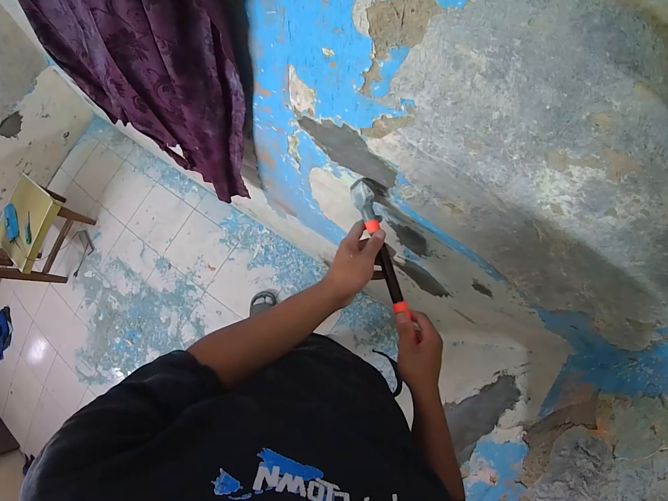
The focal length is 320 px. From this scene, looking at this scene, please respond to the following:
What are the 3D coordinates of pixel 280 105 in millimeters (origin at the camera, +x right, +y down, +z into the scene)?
(-76, -214, 433)

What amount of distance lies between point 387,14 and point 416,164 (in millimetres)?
212

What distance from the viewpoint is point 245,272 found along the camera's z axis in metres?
1.488

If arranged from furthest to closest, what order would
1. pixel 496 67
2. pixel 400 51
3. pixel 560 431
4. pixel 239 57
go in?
pixel 560 431 > pixel 239 57 > pixel 400 51 > pixel 496 67

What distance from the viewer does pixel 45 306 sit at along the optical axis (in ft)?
4.441

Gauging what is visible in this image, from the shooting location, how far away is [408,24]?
208 millimetres

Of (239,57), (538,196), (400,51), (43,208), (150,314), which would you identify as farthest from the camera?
(150,314)

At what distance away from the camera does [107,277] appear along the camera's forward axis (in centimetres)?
143.6

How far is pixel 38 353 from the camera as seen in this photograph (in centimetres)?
129.2

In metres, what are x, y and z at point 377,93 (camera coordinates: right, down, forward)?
(0.048, -0.166, 0.310)

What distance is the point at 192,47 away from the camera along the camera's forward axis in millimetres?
339

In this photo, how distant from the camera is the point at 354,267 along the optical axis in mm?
457

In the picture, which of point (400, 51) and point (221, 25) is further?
point (221, 25)

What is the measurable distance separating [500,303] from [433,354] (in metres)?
0.262

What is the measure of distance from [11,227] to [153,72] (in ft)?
4.837

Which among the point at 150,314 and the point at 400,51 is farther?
the point at 150,314

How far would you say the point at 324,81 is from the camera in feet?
1.105

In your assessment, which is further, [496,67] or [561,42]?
[496,67]

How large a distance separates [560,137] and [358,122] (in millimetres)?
242

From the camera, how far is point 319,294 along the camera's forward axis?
432 mm

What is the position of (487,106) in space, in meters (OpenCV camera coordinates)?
(0.139, -0.127, 0.241)

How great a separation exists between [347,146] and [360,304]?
3.786 ft

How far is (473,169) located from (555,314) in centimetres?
38.2
